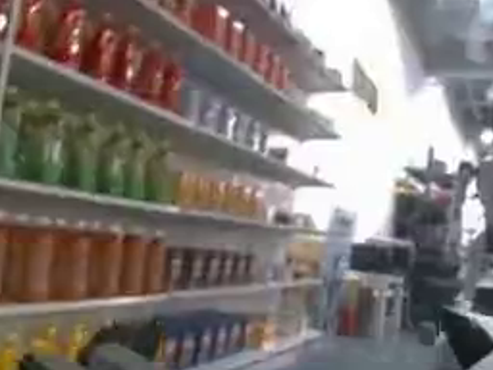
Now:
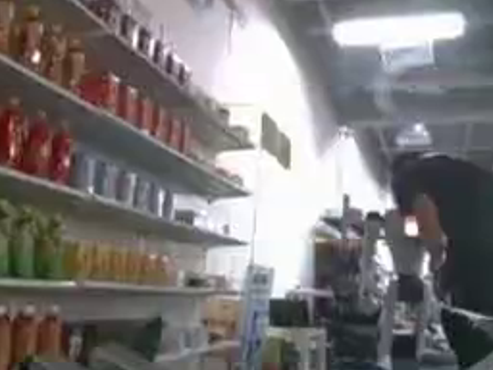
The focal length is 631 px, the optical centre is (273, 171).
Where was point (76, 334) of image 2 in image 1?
[177, 258]
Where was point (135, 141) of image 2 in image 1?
[238, 76]
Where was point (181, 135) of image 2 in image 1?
[280, 73]
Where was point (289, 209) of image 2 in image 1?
[375, 155]
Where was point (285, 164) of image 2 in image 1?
[373, 110]
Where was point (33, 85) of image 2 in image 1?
[151, 15]
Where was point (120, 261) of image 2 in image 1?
[218, 192]
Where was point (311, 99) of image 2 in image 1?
[402, 46]
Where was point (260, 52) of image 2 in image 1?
out of view
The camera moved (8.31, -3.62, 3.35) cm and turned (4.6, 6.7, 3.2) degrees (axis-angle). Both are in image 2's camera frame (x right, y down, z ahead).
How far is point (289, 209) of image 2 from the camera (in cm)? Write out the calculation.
In image 1: (375, 155)
Lens distortion: small
Corrected for the turn = (375, 155) rotated by (-4.6, -6.7, -3.2) degrees = (301, 202)
Shift in x = 301 - 289 = 12 px
Pixels from centre = 301 - 273 = 28 px
Depth = (focal length * move right - pixels from centre * move ahead) / shift = (631 * 8.31 - 28 * 3.35) / 12 = (5243.61 - 93.8) / 12 = 5149.81 / 12 = 429.2 cm
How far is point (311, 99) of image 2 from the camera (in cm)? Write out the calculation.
In image 1: (402, 46)
Lens distortion: small
Corrected for the turn = (402, 46) rotated by (-4.6, -6.7, -3.2) degrees = (320, 95)
Shift in x = 320 - 311 = 9 px, too small to triangulate
Estimated depth: about 485.7 cm
